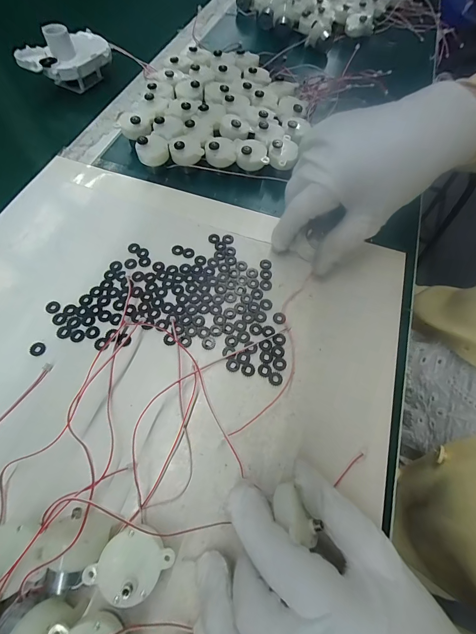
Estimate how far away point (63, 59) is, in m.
0.330
